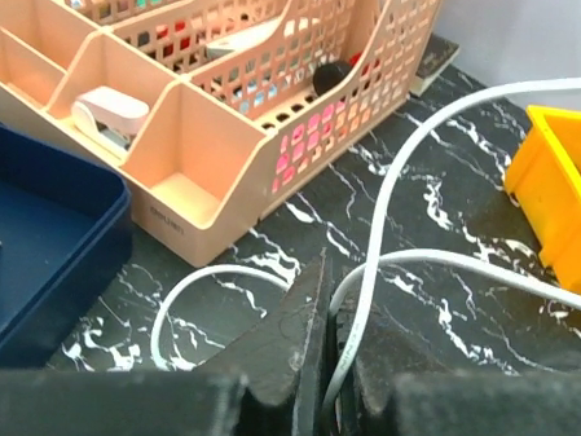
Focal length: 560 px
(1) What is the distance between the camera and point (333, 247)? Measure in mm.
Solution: around 437 millimetres
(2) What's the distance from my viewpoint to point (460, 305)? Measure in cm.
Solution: around 41.9 centimetres
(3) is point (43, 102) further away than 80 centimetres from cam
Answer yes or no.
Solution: no
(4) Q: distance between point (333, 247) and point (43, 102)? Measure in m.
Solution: around 0.264 metres
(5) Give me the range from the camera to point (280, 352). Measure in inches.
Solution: around 3.5 inches
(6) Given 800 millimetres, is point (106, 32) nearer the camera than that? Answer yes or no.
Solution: yes
